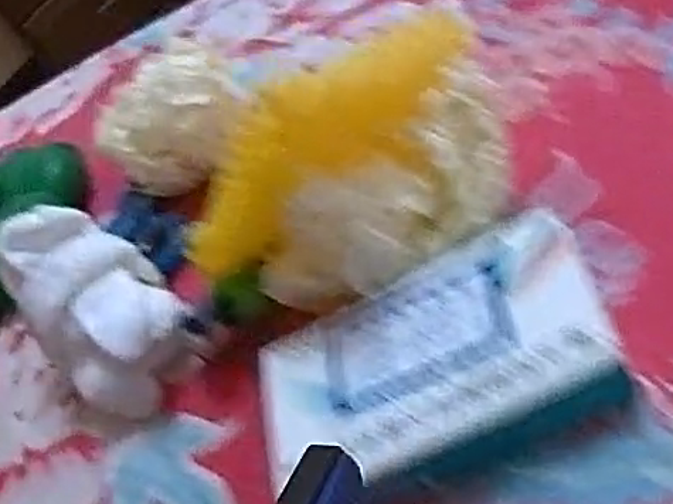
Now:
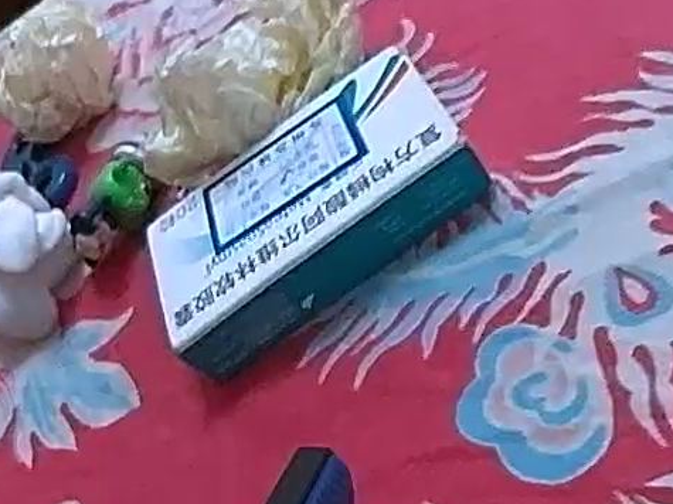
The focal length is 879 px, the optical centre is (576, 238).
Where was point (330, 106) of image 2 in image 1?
[474, 272]
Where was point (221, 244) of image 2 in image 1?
[341, 401]
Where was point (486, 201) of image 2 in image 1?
[627, 408]
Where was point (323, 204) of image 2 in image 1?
[457, 390]
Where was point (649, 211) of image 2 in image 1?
out of view
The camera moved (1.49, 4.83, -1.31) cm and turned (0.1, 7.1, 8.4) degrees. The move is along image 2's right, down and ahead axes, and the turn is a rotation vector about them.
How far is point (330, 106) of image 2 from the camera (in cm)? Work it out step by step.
Match in image 1: (474, 272)
Lens distortion: too large to triangulate
Depth ~ 22.5 cm
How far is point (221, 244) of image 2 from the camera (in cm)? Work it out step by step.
Match in image 1: (341, 401)
Lens distortion: too large to triangulate
Depth ~ 21.0 cm
